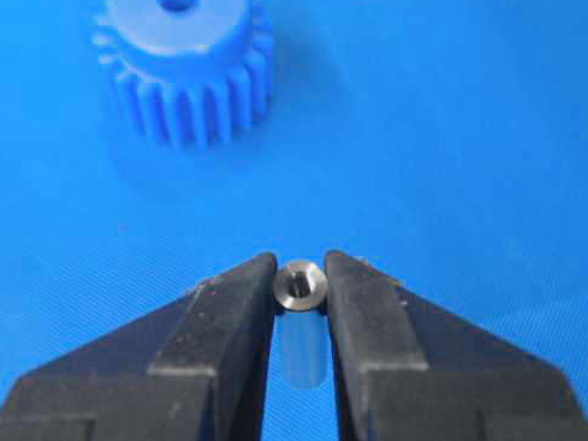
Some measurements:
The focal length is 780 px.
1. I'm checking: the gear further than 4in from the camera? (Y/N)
Y.
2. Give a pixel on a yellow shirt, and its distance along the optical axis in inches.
No yellow shirt in view.
